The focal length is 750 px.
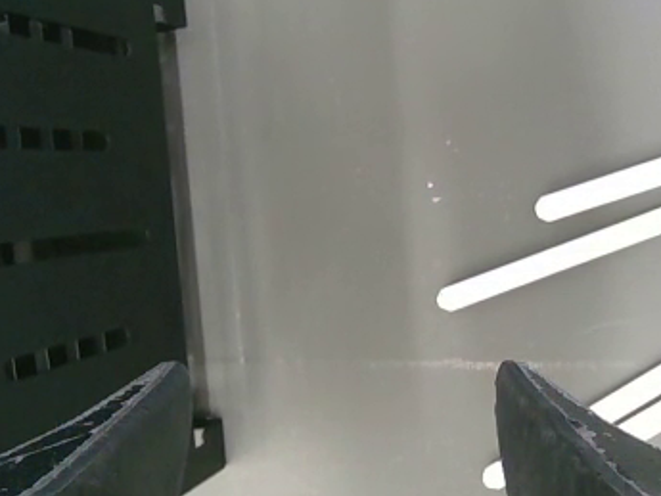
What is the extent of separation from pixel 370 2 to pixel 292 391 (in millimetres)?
141

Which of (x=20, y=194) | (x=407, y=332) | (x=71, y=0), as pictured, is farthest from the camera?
(x=407, y=332)

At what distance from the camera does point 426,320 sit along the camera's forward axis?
0.839 feet

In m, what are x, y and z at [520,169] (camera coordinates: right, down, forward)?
(0.060, -0.025, 0.238)

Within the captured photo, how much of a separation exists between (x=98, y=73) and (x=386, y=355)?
133mm

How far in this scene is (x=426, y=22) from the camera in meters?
0.246

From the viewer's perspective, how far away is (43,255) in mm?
217

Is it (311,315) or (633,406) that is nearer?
(633,406)

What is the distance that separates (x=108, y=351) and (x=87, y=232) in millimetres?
38

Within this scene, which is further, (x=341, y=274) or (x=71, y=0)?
(x=341, y=274)

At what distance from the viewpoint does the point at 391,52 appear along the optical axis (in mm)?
252

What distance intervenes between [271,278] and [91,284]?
2.72 inches

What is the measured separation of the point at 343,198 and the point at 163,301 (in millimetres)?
73

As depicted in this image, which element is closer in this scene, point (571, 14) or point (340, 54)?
point (571, 14)

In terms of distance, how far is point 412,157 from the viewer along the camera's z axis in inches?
9.93

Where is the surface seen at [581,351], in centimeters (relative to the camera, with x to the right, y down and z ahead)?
(8.0, 3.3, 23.4)

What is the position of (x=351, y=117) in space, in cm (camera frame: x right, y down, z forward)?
(0.7, -4.5, 26.0)

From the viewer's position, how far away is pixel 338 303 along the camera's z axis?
269 millimetres

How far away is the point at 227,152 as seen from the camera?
11.09 inches

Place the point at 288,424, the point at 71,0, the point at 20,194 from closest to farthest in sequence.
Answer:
the point at 20,194, the point at 71,0, the point at 288,424

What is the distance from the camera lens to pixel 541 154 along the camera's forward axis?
0.769 ft

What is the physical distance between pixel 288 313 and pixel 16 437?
10.6 cm

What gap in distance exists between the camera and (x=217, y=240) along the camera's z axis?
0.287m
